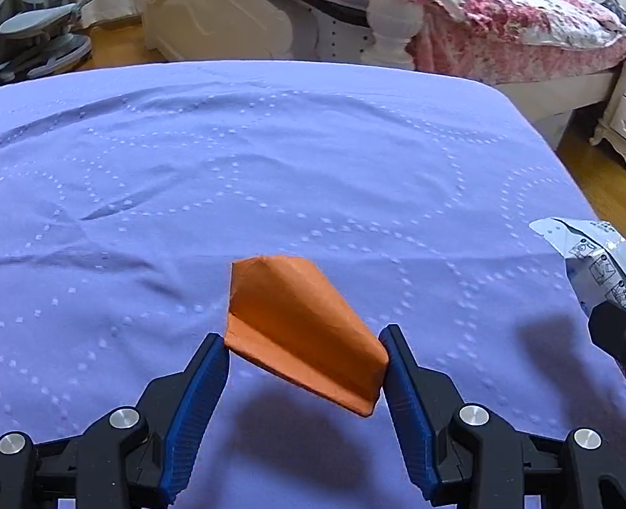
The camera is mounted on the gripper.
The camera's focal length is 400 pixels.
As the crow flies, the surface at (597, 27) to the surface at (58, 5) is 260.8 centimeters.
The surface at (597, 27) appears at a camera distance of 101.4 centimeters.
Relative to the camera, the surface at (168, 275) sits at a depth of 17.7 centimeters.
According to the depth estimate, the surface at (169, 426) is 7.4 centimeters from the camera.
